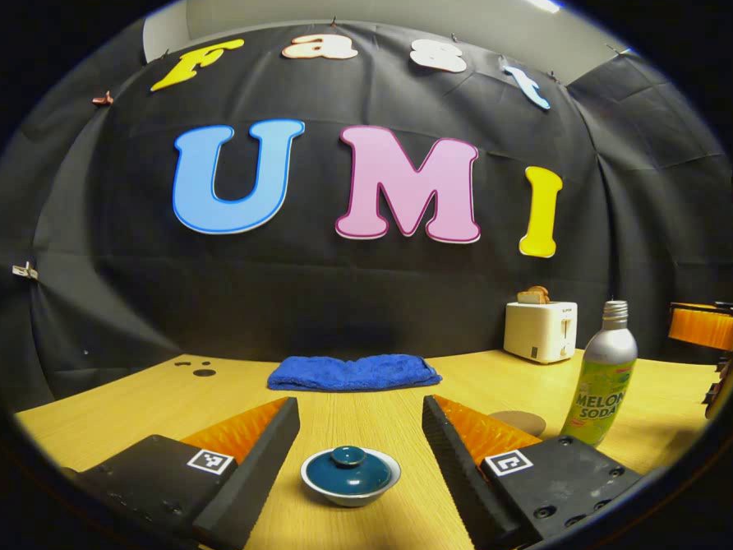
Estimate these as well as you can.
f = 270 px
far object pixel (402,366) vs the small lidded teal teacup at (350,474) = pixel (402,366)
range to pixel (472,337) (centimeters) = 70
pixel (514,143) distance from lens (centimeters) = 68
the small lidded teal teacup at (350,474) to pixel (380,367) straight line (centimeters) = 41
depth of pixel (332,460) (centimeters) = 16
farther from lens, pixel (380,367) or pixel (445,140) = pixel (445,140)
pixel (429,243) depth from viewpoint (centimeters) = 66
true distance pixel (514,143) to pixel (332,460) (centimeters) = 99
